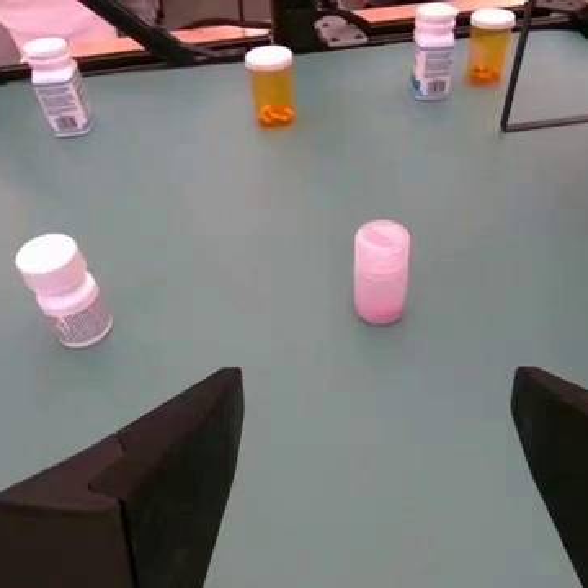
Of the small white-labelled bottle at 56,79 and the small pink translucent bottle at 383,237, the narrower object in reality is the small pink translucent bottle.
the small white-labelled bottle at 56,79 is the destination; in depth from the camera, the small pink translucent bottle at 383,237 goes farther
If the robot picked up the small pink translucent bottle at 383,237, it would carry it to the small white-labelled bottle at 56,79 by moving it to the left in the frame.
the on-screen vertical direction for getting the small pink translucent bottle at 383,237 to the small white-labelled bottle at 56,79 is up
